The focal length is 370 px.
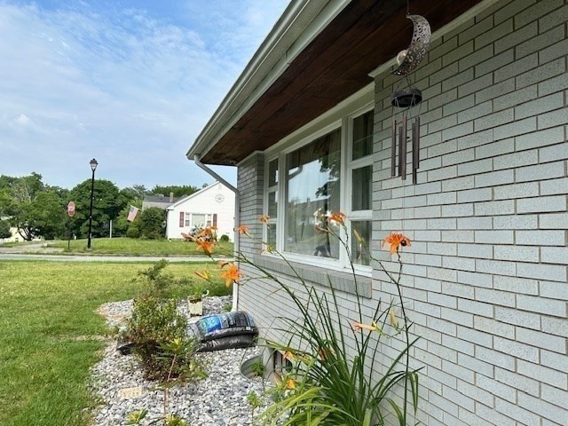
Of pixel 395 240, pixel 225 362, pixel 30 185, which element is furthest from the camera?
pixel 30 185

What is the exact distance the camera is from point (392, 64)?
251 centimetres

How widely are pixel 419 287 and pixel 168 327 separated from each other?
2.80m

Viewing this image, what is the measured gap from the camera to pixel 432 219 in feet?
7.12

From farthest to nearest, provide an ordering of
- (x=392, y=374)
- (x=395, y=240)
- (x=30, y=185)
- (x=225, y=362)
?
(x=30, y=185), (x=225, y=362), (x=392, y=374), (x=395, y=240)

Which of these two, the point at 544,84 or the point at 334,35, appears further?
the point at 334,35

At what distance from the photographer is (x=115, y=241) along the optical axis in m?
26.3

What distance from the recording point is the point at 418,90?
2.15 m

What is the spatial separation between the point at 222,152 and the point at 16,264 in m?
12.3

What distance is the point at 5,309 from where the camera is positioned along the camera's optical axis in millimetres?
6957

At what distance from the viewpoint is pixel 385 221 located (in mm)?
2609

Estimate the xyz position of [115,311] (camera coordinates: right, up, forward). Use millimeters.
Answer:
(-3242, -1907, 7066)

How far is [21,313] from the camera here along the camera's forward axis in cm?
666

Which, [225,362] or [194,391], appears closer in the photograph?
[194,391]

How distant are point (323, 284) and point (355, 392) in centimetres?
121

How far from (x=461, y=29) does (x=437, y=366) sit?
185 centimetres

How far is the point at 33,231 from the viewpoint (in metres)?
33.4

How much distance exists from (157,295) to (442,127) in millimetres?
4354

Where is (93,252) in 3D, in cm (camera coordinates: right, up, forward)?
(-992, -206, 1911)

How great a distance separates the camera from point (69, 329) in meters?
5.84

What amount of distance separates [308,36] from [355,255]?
6.19 ft

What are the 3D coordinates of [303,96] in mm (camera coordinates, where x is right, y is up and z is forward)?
(175, 1022, 3211)

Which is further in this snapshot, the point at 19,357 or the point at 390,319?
the point at 19,357
